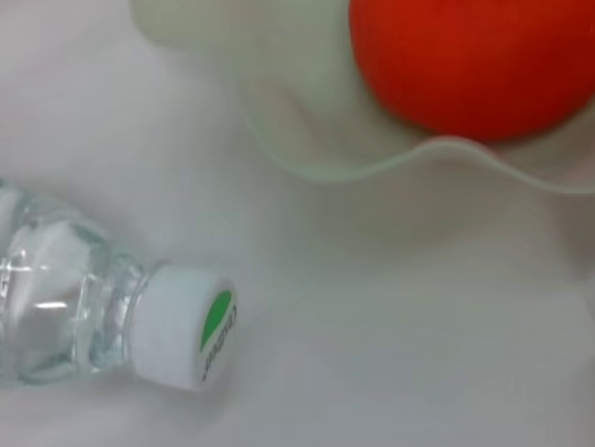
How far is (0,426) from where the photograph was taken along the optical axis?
24.7cm

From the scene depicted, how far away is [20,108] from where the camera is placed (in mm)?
315

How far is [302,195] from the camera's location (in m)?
0.277

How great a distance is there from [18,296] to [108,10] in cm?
15.8

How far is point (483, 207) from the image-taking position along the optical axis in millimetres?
264

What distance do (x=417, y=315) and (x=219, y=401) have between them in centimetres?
6.5

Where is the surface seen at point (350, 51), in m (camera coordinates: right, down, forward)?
(0.019, -0.062, 0.301)

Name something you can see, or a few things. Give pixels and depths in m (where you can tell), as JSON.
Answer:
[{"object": "orange", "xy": [489, 27], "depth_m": 0.241}, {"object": "fruit plate", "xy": [232, 62]}, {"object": "bottle", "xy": [24, 318], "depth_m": 0.218}]

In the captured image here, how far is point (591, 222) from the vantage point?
0.255 meters

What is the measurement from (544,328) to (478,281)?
25mm

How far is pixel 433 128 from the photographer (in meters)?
0.267

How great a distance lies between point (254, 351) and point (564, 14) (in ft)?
0.445

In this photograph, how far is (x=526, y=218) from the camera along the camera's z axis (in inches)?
10.21

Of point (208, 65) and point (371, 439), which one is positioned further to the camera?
point (208, 65)

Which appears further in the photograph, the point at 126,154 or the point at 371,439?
the point at 126,154

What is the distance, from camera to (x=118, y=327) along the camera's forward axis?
0.214 m

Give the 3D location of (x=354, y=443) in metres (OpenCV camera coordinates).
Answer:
(0.016, 0.062, 0.229)

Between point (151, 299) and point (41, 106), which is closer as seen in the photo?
point (151, 299)
